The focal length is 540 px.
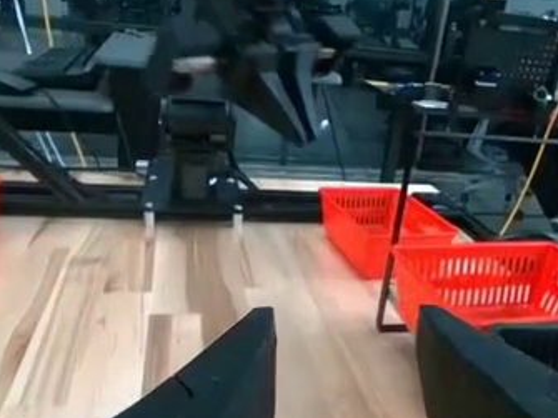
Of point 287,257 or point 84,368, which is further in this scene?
point 287,257

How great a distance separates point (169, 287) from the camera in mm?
514

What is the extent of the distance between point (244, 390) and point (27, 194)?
67.6 cm

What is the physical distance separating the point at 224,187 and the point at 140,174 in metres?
0.176

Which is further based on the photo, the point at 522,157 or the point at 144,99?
the point at 522,157

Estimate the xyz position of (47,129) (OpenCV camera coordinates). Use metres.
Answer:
(-0.402, -0.138, 0.963)

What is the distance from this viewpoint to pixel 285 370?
0.411 m

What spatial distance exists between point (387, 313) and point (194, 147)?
313 mm

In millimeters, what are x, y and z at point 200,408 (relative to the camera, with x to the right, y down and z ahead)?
(-9, 24, 64)

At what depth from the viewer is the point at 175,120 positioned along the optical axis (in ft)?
2.086

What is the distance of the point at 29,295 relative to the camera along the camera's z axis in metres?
0.480

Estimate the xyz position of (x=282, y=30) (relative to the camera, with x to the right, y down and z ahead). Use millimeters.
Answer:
(3, -128, 397)

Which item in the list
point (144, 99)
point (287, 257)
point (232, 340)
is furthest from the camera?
point (144, 99)

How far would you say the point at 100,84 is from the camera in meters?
1.089

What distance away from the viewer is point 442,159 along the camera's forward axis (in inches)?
136.05

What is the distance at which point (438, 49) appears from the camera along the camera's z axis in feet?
11.798

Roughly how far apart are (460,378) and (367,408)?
321mm

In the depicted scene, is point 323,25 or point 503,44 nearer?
point 323,25

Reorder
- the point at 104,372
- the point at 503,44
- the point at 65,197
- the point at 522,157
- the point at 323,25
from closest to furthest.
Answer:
1. the point at 104,372
2. the point at 323,25
3. the point at 65,197
4. the point at 503,44
5. the point at 522,157

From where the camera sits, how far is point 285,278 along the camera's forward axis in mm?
549

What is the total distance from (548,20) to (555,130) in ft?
1.852

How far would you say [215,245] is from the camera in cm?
61.0

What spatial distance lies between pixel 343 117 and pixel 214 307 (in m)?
3.017
